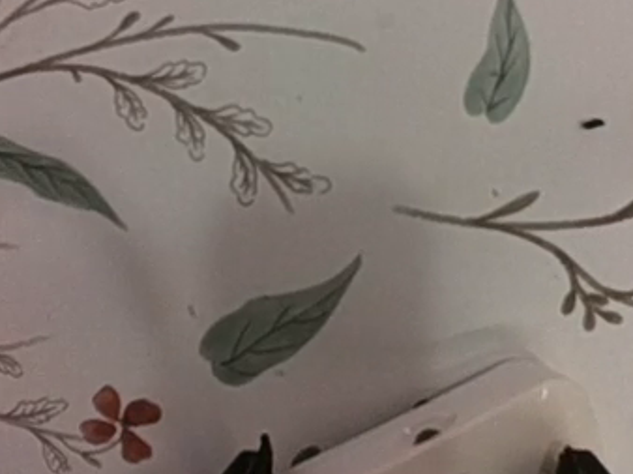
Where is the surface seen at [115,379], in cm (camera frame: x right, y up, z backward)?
(-3.6, -2.6, -10.9)

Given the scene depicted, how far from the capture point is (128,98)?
103mm

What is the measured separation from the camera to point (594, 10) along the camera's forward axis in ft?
0.34

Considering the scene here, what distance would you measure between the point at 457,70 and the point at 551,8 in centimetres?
2.1

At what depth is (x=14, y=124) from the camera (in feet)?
0.34

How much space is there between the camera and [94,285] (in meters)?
0.11

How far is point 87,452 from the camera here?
0.11 meters

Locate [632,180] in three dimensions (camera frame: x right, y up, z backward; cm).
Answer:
(5.8, 0.9, -10.7)

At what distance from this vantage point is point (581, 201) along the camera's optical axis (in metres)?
0.11

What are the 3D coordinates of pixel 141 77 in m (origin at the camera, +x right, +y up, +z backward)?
(-0.030, 0.026, -0.103)

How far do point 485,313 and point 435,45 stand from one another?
0.05 metres

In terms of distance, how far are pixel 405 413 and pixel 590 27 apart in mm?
78

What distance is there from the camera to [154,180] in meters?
0.10

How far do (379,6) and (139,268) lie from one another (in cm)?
6.0

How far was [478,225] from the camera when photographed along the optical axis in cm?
10.7

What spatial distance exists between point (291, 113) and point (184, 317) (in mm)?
39

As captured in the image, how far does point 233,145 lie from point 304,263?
23mm

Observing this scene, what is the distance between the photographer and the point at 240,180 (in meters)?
0.10
